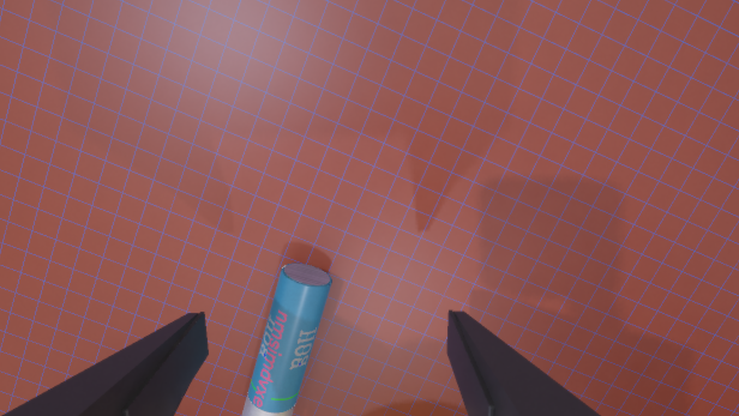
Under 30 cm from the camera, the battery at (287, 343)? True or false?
true
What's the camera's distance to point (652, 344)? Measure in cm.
16.2 cm
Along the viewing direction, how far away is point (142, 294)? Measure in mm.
154 mm
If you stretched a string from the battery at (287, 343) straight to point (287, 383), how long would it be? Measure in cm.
1.6 cm
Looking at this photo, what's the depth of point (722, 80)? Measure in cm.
14.1 cm
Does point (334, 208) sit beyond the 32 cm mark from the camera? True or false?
false
